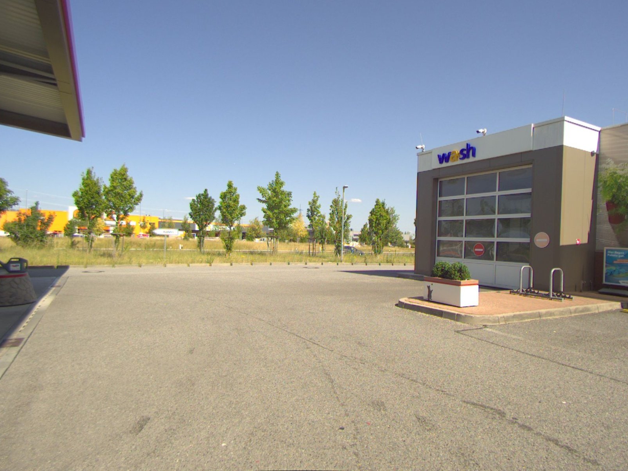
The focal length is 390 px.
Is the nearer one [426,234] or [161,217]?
[426,234]

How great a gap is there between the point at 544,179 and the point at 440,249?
5326mm

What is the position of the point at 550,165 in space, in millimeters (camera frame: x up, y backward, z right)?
(1778, -10364, 6224)

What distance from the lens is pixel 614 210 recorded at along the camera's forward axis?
1061cm

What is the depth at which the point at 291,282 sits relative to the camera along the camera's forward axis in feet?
38.1

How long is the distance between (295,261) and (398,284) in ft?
35.1

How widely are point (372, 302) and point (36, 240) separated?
2807 centimetres

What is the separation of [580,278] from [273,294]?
824cm

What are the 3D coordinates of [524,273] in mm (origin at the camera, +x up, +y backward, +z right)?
(-1037, -11143, 5973)

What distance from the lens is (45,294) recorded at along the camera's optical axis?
870 centimetres

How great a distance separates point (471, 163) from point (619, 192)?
12.6 ft

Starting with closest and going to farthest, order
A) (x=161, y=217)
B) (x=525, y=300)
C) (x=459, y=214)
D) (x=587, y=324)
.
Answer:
1. (x=587, y=324)
2. (x=525, y=300)
3. (x=459, y=214)
4. (x=161, y=217)

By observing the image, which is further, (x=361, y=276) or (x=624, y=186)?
(x=361, y=276)

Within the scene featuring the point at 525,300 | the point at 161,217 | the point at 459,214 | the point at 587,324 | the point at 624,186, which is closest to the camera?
the point at 587,324

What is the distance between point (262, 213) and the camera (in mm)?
35350

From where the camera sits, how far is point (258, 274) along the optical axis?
1414 cm

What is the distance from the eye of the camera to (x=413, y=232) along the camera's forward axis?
1463 cm

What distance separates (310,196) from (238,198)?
30.3 feet

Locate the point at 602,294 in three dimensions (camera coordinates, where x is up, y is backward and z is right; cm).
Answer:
(-135, -940, 687)

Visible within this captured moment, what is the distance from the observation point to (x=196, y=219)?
32.1 metres

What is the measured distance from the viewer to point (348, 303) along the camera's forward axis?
27.4 feet

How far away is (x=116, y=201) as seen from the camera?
862 inches

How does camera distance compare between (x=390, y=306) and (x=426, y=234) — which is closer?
(x=390, y=306)
